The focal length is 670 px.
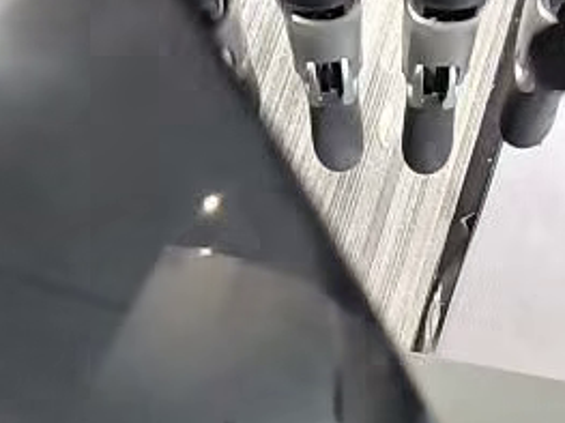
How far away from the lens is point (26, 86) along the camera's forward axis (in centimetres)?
8.4

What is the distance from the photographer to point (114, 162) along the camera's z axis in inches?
3.62

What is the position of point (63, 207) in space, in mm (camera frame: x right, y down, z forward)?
(-26, 0, 86)

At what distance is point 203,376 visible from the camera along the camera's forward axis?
0.10 metres

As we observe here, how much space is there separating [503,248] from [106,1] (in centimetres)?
80.4

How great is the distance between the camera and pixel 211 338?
0.10m

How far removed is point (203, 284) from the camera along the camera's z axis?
76mm

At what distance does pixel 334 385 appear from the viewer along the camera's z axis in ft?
0.24

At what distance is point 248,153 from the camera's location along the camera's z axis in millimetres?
108

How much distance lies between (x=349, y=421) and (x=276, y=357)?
1.2cm

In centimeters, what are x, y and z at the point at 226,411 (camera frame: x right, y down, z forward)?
(-0.8, 2.7, 9.1)

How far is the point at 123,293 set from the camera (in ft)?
0.29

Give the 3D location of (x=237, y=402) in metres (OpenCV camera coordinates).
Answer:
(-0.006, 0.027, 0.093)

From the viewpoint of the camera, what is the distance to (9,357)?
84mm

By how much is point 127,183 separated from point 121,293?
0.048 ft
